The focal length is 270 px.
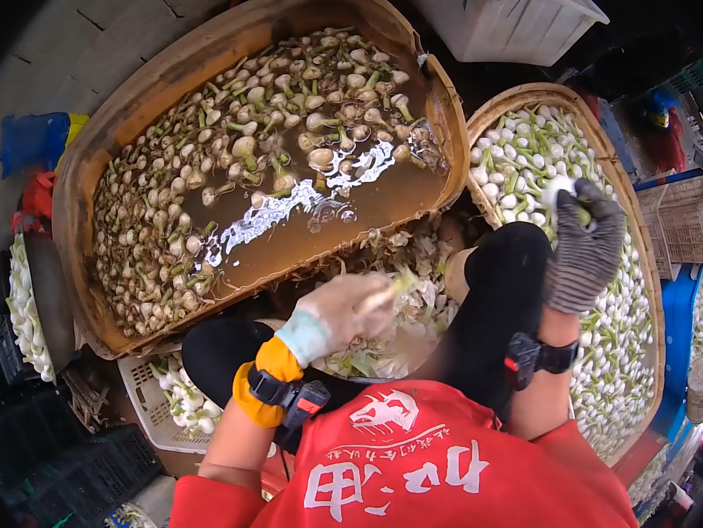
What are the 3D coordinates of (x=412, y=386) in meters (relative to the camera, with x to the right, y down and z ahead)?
(0.093, 0.186, 0.378)

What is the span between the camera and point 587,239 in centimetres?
17.3

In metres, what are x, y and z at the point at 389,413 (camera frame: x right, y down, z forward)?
(0.045, 0.175, 0.283)

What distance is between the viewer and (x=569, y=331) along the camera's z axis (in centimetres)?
20.5

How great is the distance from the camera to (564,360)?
20.5cm

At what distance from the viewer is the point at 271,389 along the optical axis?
0.274 meters

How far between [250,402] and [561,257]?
35.6 cm

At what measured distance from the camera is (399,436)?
244 millimetres

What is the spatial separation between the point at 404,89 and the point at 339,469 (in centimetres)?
75.4

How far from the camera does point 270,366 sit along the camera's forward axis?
27.8cm

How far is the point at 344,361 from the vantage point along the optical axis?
69.1 cm

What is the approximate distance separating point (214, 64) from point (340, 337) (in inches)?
32.70

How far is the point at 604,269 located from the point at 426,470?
9.60 inches

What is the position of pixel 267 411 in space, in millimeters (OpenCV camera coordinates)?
(-100, 173, 277)

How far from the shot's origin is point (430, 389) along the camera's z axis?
36.9 cm

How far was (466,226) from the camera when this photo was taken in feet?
2.610

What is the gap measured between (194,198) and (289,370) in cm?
55.8
